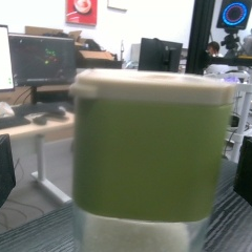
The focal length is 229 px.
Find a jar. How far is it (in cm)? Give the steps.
Position in the image: (147, 157)
Edges: (74, 160), (220, 160)
Span in pixels = 220 - 74 = 146 px
Actual span ≈ 5.5 cm
Depth = focal length · actual span / span in pixels = 229 · 5.5 / 146 = 8.6 cm
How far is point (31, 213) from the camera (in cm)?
163.1
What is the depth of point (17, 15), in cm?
258.4
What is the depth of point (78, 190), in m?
0.092
